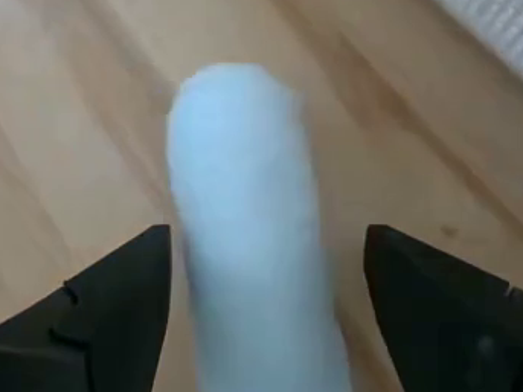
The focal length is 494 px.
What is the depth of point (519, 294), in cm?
6.9
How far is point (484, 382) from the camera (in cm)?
6.4
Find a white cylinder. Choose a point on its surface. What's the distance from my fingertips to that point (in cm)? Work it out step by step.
Where the fingertips would meet: at (266, 244), depth ~ 10.9 cm
White cylinder: at (253, 242), depth ~ 11.0 cm
Forward = object depth - fingertip depth = 11.0 - 10.9 = 0.1 cm
Right of the fingertips ~ -0.3 cm
Down from the fingertips ~ 0.0 cm
Total distance = sqrt(forward**2 + right**2 + down**2) = sqrt(0.1**2 + (-0.3)**2 + 0.0**2) = 0.3 cm
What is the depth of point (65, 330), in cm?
6.2
